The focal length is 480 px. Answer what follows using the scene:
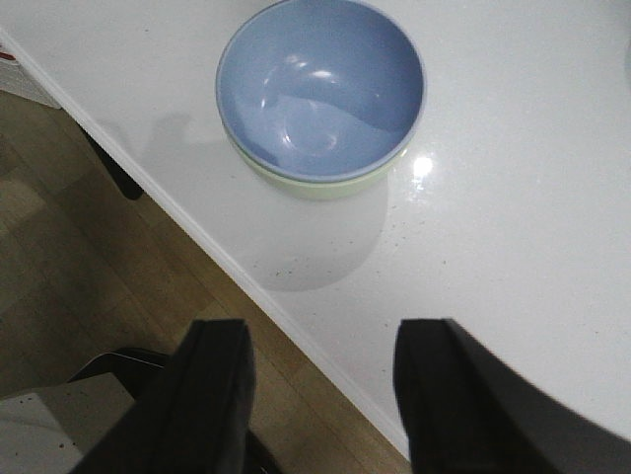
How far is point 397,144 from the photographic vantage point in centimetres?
29.6

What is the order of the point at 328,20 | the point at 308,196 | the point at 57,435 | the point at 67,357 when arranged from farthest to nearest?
the point at 67,357
the point at 57,435
the point at 328,20
the point at 308,196

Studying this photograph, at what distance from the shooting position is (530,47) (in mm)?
418

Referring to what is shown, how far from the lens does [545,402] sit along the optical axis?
76 mm

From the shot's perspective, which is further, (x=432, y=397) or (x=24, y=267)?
(x=24, y=267)

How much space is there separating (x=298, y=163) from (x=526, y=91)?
0.20 m

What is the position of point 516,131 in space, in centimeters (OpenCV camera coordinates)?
(15.9, -7.3, 38.2)

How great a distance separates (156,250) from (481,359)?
1143 millimetres

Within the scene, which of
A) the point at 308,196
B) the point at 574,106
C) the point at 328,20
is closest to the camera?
the point at 308,196

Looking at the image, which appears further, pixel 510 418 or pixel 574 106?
pixel 574 106

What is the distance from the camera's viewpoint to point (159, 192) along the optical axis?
1.187 ft

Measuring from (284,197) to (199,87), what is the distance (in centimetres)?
12.5

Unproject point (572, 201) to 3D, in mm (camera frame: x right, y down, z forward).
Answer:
(189, -17, 357)

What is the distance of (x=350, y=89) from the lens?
0.37 meters

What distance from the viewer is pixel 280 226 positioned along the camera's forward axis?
35.0 cm

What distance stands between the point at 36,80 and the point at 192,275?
761mm

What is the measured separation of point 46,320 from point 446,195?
103.2cm

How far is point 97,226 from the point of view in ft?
3.89

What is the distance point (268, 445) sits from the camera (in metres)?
0.97

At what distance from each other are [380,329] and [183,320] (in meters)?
0.85

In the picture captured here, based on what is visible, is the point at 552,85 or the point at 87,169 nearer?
the point at 552,85

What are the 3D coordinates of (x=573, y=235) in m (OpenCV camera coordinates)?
(0.184, 0.007, 0.346)

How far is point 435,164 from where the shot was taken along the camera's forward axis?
1.216ft
